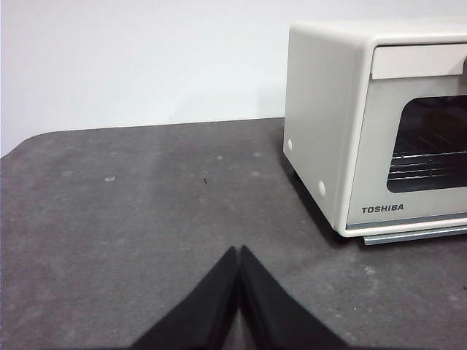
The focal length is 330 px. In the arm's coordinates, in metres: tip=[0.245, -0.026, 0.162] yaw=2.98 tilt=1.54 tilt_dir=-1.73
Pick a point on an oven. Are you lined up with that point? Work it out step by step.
Oven: at (320, 109)
Where the gripper would land if lowered straight down: below the picture
Gap right in the picture ≈ 0.081 m
Gap up in the picture ≈ 0.231 m
Picture right, in the arm's axes = (cos(yaw), sin(yaw)) = (cos(2.98), sin(2.98)) = (-0.987, 0.161)
Picture up, in the arm's axes = (-sin(yaw), cos(yaw)) = (-0.161, -0.987)
Move = gap right × picture right + gap up × picture up = 0.081 × (-0.987, 0.161) + 0.231 × (-0.161, -0.987) = (-0.117, -0.215) m
New position = tip + move = (0.245, -0.026) + (-0.117, -0.215) = (0.128, -0.241) m
Length of the move = √((-0.117)² + (-0.215)²) = 0.245 m
Lined up (within 0.02 m)? 0.245 ≥ 0.02, so no
